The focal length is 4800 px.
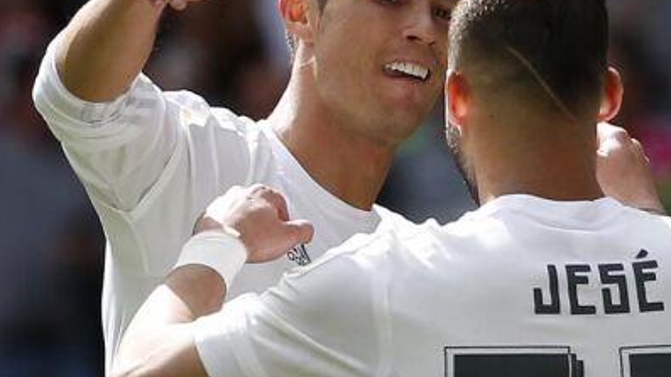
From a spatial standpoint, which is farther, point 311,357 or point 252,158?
point 252,158

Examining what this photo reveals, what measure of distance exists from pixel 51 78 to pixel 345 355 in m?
1.95

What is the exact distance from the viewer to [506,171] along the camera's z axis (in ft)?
24.9

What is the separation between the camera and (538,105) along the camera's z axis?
7539 millimetres

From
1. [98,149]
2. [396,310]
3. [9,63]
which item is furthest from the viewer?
[9,63]

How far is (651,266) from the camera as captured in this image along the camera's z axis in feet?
24.5

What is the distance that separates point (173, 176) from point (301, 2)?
1.04 m

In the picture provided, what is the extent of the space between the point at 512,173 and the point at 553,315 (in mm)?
346

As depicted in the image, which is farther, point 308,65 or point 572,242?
point 308,65

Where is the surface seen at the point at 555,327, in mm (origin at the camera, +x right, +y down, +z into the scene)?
(336, 212, 7327)

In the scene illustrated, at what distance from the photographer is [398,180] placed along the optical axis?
1895 cm

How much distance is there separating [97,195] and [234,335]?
6.63ft

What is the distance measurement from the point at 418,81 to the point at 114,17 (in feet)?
4.31

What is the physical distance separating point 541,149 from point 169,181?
1895 mm

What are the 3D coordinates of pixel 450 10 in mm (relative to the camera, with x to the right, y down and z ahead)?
(242, -374, 10105)

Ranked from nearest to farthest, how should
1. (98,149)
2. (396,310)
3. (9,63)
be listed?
(396,310)
(98,149)
(9,63)

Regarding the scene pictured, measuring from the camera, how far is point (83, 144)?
907cm

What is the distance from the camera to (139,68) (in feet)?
29.6

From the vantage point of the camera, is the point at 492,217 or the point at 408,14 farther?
the point at 408,14

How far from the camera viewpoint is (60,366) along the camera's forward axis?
64.7ft

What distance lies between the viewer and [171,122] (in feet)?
30.8

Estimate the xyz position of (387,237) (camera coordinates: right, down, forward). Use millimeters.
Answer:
(81, 76, 7434)

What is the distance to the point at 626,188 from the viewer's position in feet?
27.0
